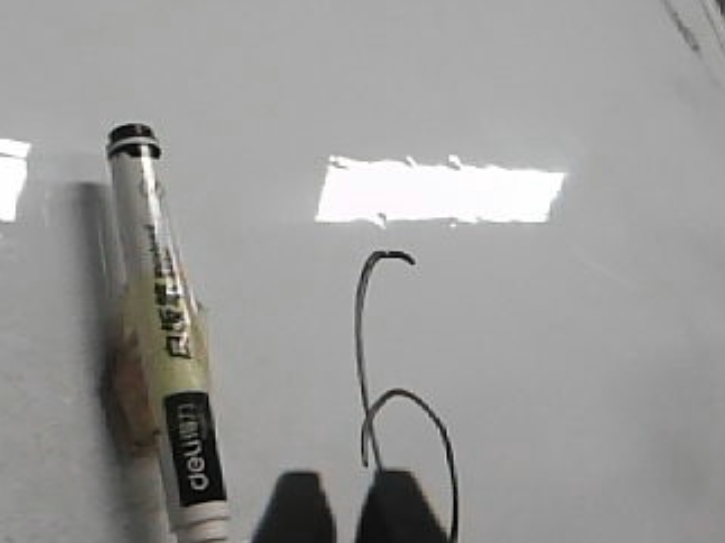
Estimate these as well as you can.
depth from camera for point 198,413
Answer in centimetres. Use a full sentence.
The estimated depth of point 198,413 from the camera is 28.1 cm.
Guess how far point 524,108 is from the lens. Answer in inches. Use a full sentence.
From where the picture was taken, point 524,108 is about 20.1 in away.
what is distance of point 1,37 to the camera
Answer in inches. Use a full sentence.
The estimated depth of point 1,37 from the camera is 12.6 in.
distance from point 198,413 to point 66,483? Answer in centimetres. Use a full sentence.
The actual distance between point 198,413 and point 66,483 is close to 3.7 cm.
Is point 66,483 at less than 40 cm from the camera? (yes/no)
yes
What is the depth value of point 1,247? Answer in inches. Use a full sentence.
Point 1,247 has a depth from the camera of 11.5 in.
